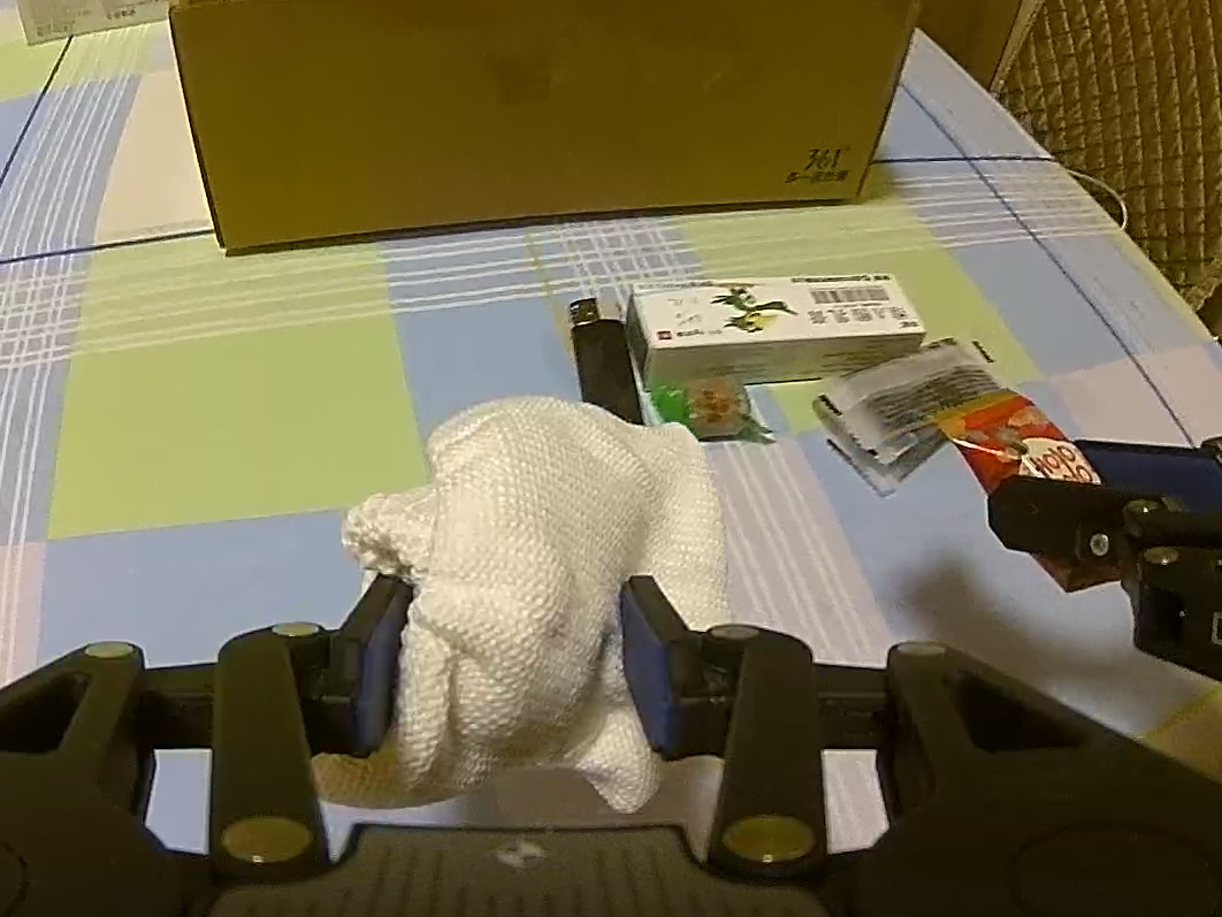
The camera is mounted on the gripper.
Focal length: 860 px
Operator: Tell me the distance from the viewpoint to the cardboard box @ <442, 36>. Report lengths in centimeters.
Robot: 32.6 centimeters
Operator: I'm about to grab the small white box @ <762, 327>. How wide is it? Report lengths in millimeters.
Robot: 44 millimeters
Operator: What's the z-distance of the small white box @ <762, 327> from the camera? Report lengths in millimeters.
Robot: 340 millimeters
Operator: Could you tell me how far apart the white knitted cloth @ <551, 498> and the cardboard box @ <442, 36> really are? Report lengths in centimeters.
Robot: 24.5 centimeters
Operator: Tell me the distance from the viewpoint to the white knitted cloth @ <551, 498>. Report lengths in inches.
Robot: 5.6 inches
